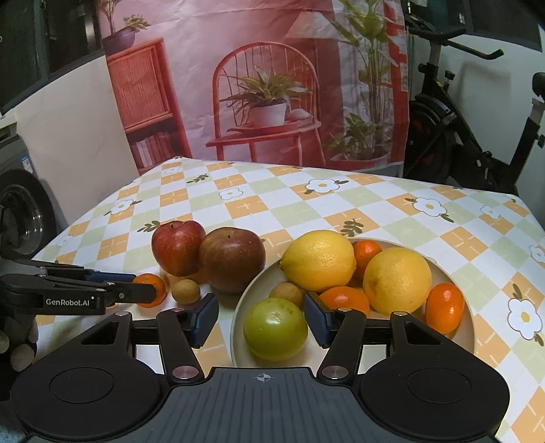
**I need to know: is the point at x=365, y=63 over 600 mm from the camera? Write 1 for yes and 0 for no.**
1

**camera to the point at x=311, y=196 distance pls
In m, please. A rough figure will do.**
About 0.39 m.

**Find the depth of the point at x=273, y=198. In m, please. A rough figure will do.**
About 0.40 m.

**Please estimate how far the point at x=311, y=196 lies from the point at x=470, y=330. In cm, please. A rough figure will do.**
About 30 cm.

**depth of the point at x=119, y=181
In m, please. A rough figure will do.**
About 1.12 m.

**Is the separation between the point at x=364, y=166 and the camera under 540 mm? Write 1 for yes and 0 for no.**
0

